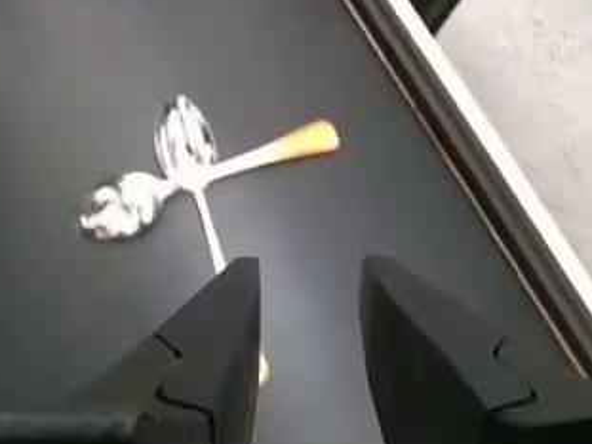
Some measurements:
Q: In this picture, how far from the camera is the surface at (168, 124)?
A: Around 423 mm.
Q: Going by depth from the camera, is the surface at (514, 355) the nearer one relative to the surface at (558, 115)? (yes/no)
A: Yes.
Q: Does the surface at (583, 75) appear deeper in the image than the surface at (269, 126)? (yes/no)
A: Yes.
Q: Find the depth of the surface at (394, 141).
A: Around 477 mm.
